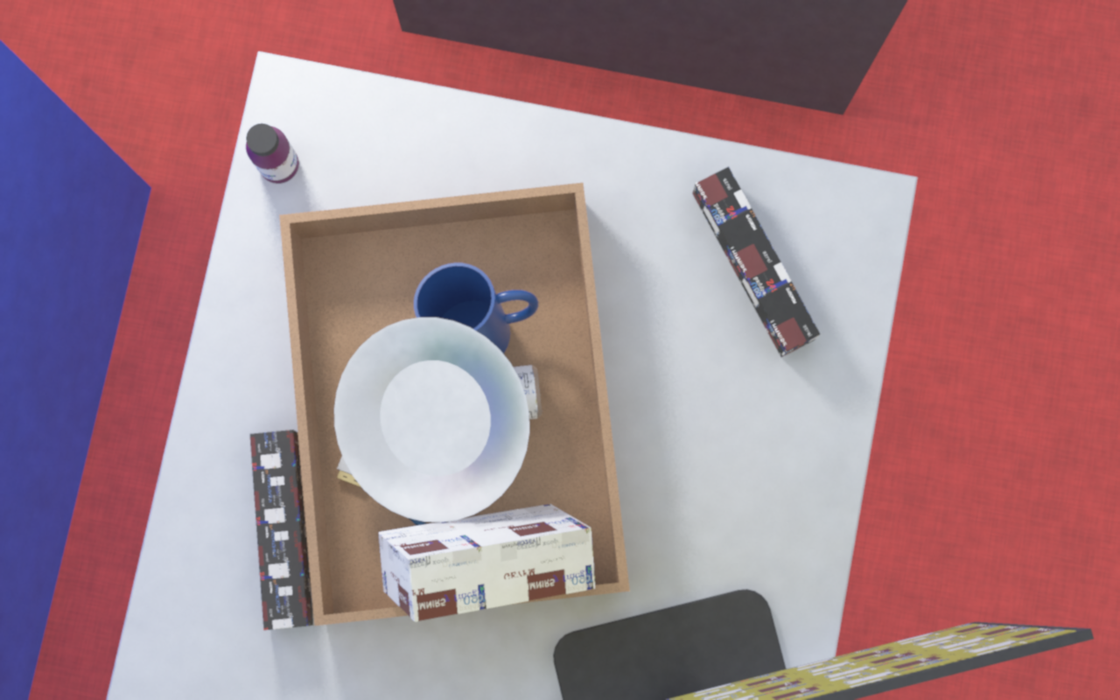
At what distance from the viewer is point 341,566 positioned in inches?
65.03

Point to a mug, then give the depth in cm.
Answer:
(471, 302), 168.4 cm

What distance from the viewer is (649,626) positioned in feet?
5.36

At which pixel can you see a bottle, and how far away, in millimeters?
(271, 153), 1630 millimeters

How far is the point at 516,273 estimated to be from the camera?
1694mm

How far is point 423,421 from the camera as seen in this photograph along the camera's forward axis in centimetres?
160.3

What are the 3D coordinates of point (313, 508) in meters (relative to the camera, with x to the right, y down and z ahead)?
(-0.235, 0.152, 1.588)

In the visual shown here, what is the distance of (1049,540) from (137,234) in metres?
1.49

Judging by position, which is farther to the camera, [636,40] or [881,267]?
[636,40]

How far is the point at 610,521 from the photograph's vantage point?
1.65 m

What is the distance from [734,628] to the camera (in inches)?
64.31

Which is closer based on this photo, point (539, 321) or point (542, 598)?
point (542, 598)

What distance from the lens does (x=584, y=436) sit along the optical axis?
65.72 inches

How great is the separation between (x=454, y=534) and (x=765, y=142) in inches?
49.70

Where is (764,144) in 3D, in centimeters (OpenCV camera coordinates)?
(32.4, -32.5, 263.3)

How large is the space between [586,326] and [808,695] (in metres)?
0.55

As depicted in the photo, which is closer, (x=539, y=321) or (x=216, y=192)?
(x=539, y=321)

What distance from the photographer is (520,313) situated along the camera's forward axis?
1645 millimetres

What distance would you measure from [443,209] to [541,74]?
105.6cm
